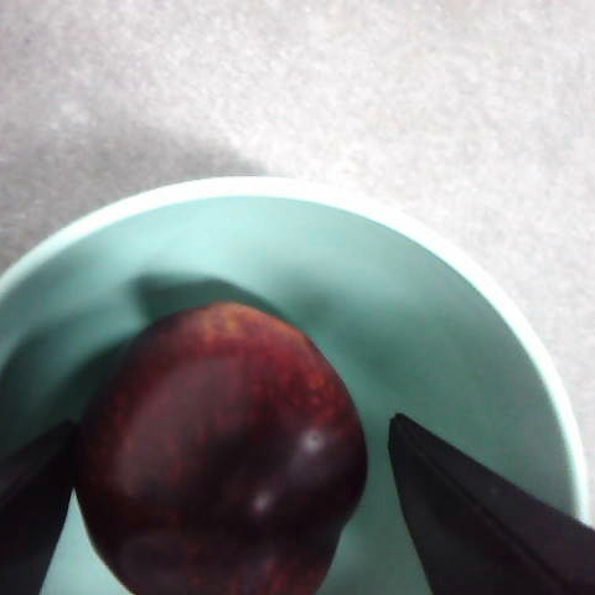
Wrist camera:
the pale green bowl located at 239,189 separation from fingertips: 5.4 cm.
the plum located at 221,451 lateral offset: 0.4 cm to the left.
the plum located at 221,451 z distance from camera: 9.8 cm.
